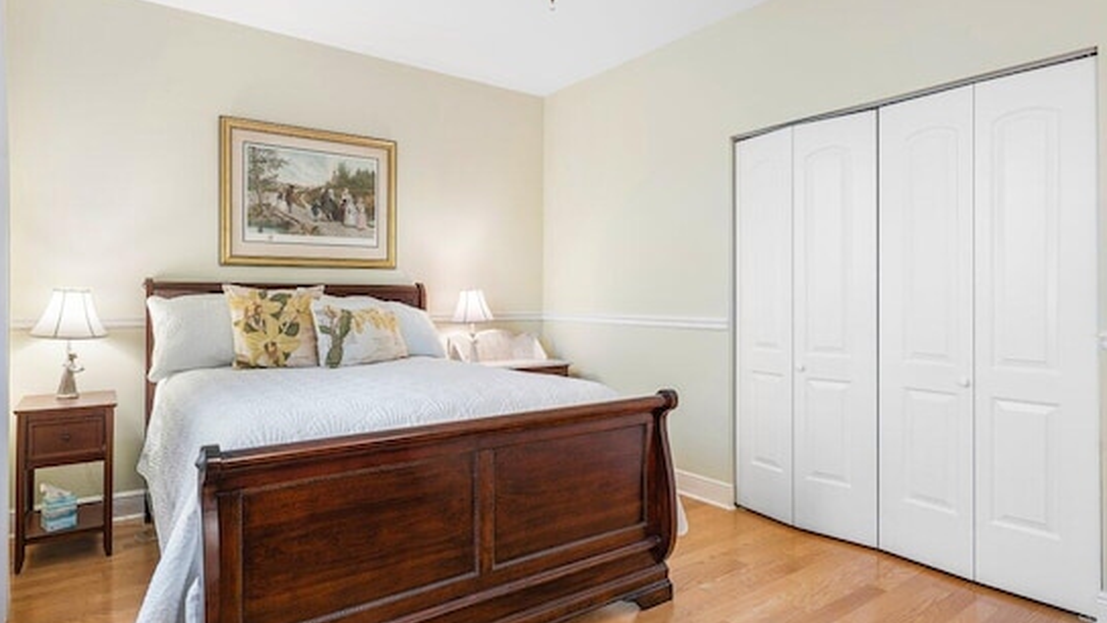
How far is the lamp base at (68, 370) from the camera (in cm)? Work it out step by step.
Edges: (71, 342), (59, 399)
True span ≈ 27.3 cm
Span in the image = sqrt((71 - 59)^2 + (399 - 342)^2) = 58 px
Focal length ≈ 650 px
Depth = focal length * true span / span in the image = 650 * 27.3 / 58 = 305.9 cm
